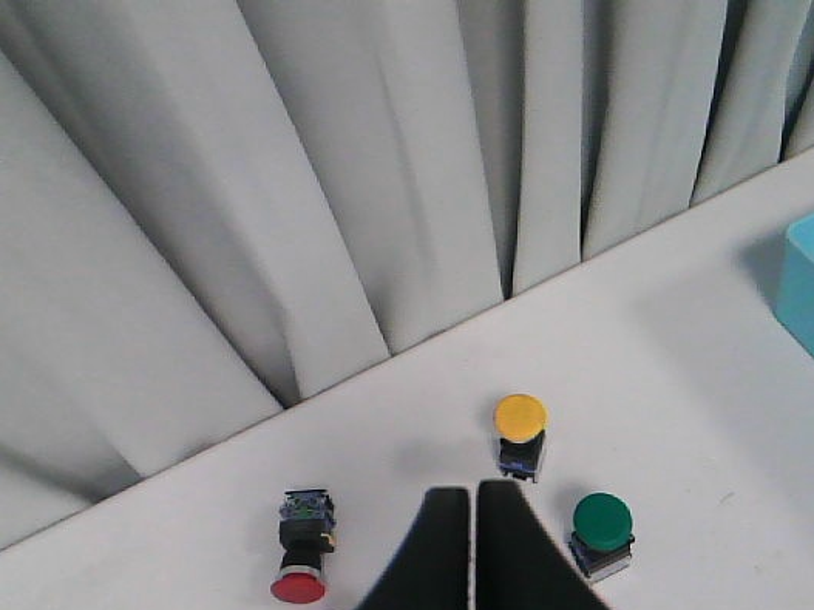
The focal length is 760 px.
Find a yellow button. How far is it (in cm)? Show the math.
Location: (521, 416)
Endpoints: (495, 418), (546, 418)
Apparent size = 546 - 495 = 51 px
True size ≈ 3.7 cm
Depth = focal length × true size / apparent size = 760 × 3.7 / 51 = 55.1 cm
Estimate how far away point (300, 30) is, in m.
0.42
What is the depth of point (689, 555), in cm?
55.3
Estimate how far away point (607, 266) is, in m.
0.71
